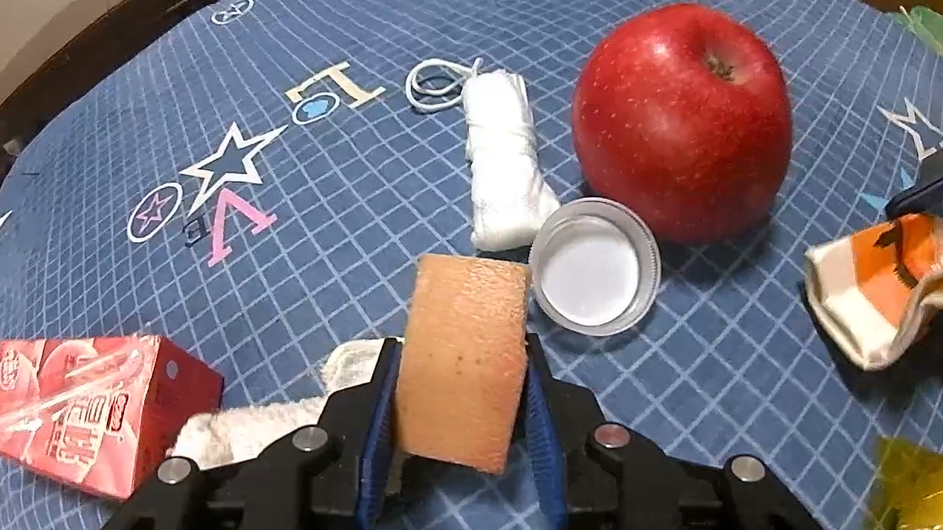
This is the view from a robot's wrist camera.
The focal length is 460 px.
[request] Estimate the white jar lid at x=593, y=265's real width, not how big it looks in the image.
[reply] roughly 4 centimetres
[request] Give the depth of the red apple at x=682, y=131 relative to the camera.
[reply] I'd say 11 centimetres.
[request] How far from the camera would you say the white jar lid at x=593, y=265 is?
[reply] The white jar lid at x=593, y=265 sits about 14 centimetres away.
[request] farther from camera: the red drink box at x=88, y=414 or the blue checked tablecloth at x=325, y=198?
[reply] The more distant is the blue checked tablecloth.
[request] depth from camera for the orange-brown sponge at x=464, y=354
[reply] Close to 10 centimetres.
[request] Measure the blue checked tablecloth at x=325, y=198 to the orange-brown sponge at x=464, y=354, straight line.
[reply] Looks like 11 centimetres.
